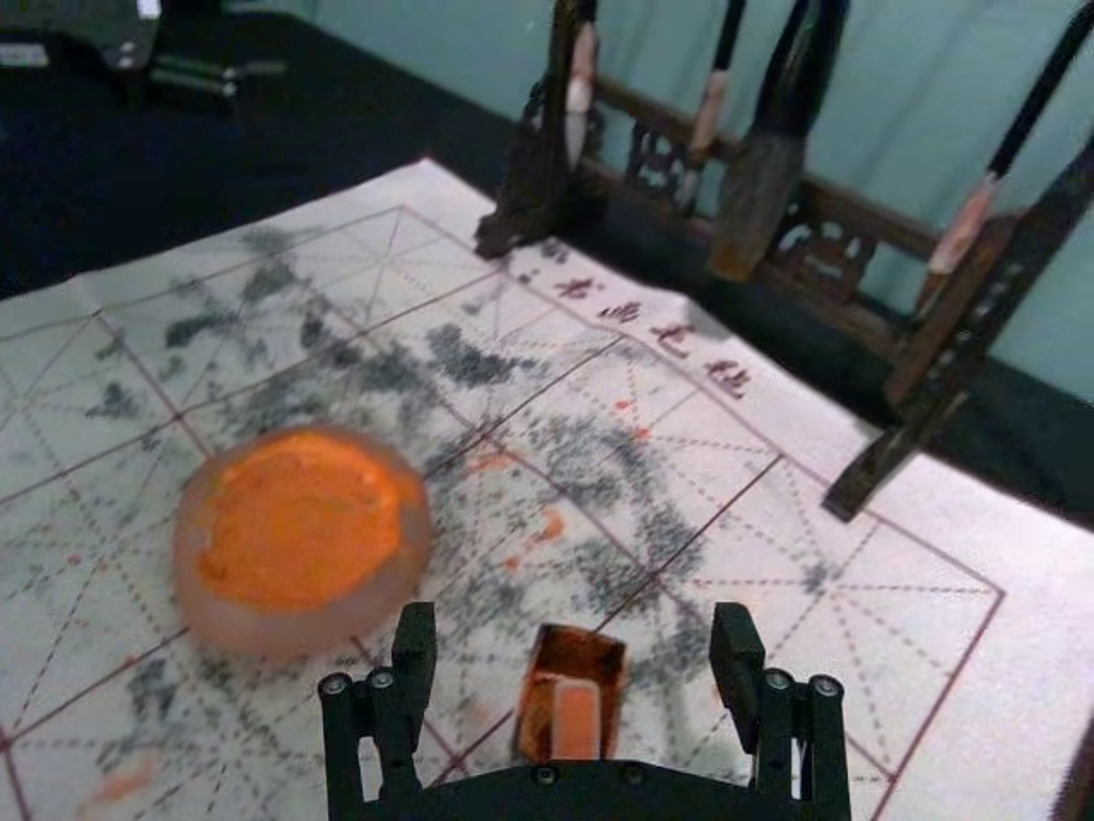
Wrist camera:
Q1. Measure the straight-line distance from the mat located at (855, 589) to the dish located at (258, 638).
A1. ~22.0 cm.

Q2. Can the hand, opened 7 cm, get around the dish located at (258, 638)? (yes/no)
A2. No.

Q3. Which of the mat located at (855, 589) and the dish located at (258, 638) is at the front, depth-wise?
A3. The dish.

